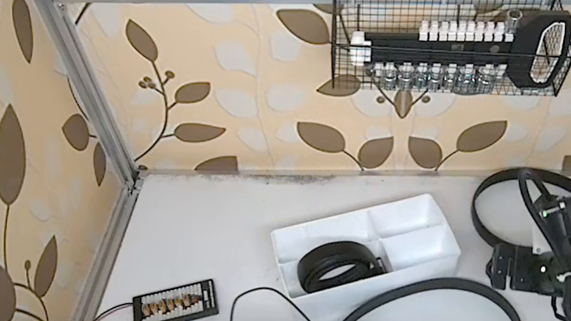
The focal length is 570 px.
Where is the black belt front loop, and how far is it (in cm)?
(317, 268), 95.2 cm
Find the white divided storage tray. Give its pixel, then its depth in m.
(411, 234), 1.045 m
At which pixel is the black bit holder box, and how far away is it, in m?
(178, 304), 1.003 m
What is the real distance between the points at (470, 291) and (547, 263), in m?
0.263
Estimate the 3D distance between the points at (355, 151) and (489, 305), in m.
0.438
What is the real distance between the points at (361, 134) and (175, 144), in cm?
39.4
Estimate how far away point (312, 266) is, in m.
0.963
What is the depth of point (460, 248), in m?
1.009
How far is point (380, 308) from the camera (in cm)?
102.7
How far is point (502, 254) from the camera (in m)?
0.837
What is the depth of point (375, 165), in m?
1.261
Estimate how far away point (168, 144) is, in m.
1.209
